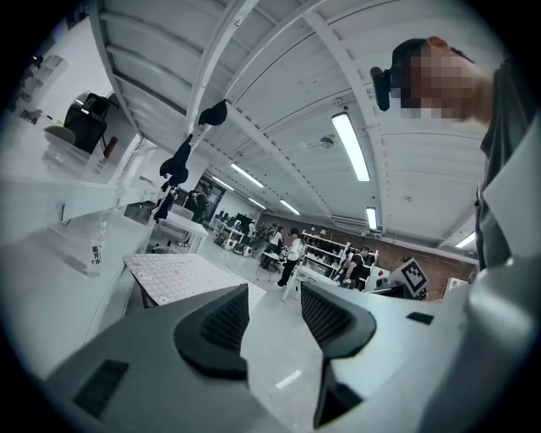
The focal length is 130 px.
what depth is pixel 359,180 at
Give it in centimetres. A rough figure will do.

181 cm.

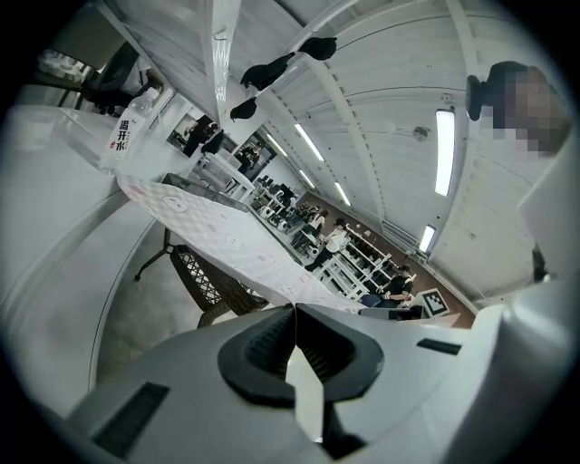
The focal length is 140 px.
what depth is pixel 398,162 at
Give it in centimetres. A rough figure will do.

186 cm.

